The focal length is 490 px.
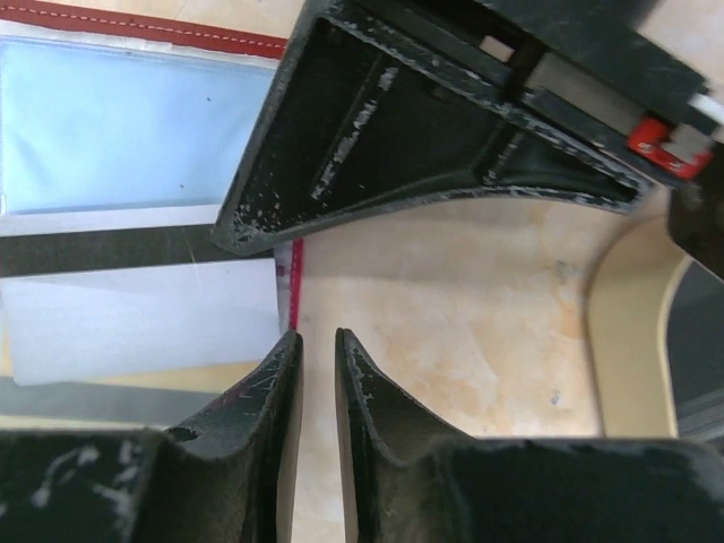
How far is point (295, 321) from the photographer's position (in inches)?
7.32

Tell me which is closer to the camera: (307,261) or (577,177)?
(577,177)

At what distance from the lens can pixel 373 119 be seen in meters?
0.124

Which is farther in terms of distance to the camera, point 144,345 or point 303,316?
point 303,316

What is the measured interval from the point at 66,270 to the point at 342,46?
0.114 meters

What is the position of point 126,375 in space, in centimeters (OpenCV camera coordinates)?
(-8.4, 3.7, 16.8)

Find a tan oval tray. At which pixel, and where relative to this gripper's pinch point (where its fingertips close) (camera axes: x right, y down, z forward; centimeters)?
[627,339], offset (11.4, 0.5, 4.3)

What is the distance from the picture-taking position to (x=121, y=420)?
0.568 feet

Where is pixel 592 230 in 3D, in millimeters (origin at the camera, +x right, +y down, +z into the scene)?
(98, -18, 215)

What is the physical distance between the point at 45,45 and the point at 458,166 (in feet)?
0.428

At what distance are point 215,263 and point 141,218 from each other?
0.028 meters

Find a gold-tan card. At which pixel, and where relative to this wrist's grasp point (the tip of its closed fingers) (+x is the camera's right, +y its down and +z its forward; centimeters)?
(135, 379), offset (-6.8, 1.7, 2.2)

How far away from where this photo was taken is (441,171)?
0.436 feet

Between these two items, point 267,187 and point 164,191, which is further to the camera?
point 164,191

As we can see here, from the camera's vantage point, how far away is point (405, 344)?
0.199 meters

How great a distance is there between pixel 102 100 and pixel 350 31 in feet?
0.302

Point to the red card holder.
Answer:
(135, 20)

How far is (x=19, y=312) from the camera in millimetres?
156

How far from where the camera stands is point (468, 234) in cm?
20.0

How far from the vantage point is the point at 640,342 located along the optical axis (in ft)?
0.605
